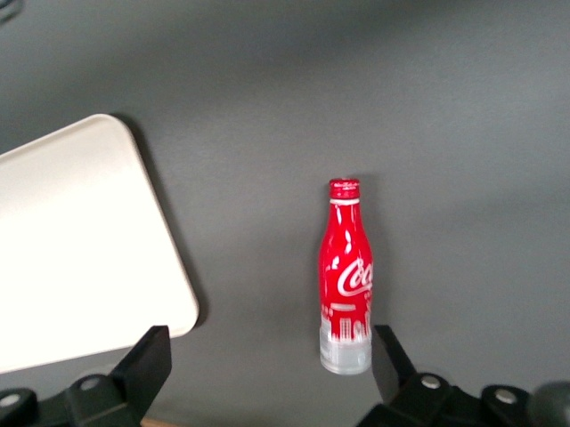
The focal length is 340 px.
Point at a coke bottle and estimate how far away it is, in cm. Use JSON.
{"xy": [346, 280], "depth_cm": 29.8}
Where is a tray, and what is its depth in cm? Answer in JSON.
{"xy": [81, 241], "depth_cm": 40.4}
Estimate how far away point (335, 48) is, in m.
0.314
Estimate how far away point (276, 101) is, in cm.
33.3
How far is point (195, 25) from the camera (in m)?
0.334
